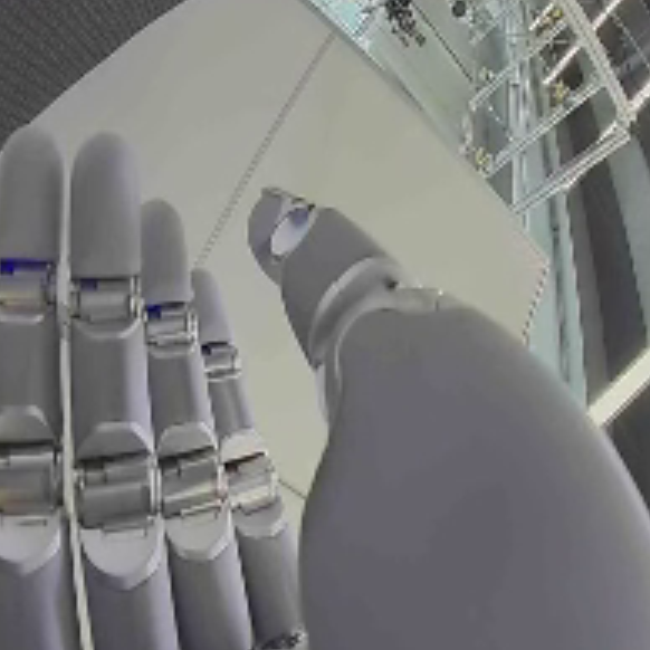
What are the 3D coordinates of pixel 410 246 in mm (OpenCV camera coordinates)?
(215, -160, 1132)

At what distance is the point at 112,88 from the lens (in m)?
0.879

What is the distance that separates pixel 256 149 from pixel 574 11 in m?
0.878

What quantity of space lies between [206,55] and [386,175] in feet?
1.600

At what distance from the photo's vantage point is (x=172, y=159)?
3.077ft

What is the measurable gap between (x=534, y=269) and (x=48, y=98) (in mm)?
1284

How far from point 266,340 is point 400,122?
1.819 feet

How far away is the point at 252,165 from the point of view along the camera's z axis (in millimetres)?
995

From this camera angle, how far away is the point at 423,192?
44.78 inches

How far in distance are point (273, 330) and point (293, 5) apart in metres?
0.634

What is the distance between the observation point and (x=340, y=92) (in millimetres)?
1053

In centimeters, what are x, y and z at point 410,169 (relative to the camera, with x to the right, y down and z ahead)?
(21.5, -31.9, 112.1)

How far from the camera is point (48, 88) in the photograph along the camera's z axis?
32.8cm

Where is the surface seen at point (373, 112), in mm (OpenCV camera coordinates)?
(119, -425, 1083)

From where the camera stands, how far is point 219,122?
966mm

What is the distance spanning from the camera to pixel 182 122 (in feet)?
3.081

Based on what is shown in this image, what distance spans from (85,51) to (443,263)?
0.976m

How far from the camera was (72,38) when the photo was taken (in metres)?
0.316
